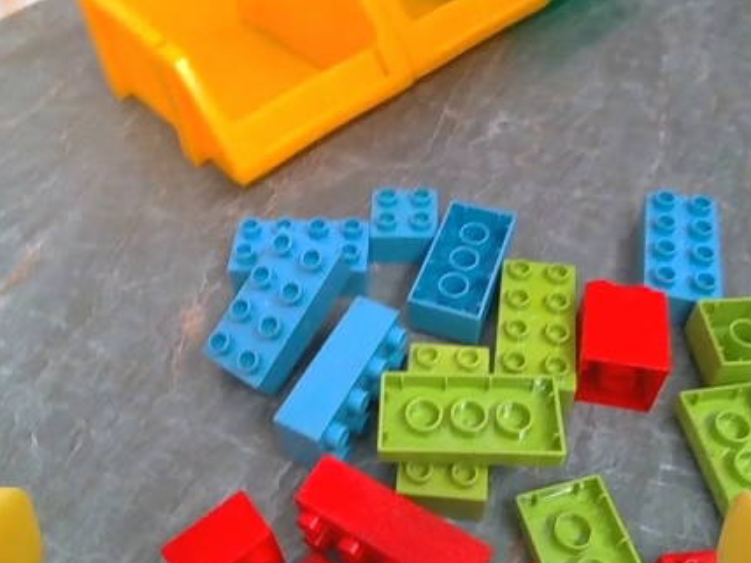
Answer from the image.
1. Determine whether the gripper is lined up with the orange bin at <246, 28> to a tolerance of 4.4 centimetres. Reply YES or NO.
NO
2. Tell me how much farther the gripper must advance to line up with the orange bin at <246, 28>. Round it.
43 centimetres
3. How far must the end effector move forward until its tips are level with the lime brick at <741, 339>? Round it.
17 centimetres
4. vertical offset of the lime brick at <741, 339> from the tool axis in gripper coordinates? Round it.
down by 8 centimetres
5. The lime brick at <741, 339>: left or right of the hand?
right
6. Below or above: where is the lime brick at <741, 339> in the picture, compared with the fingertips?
above
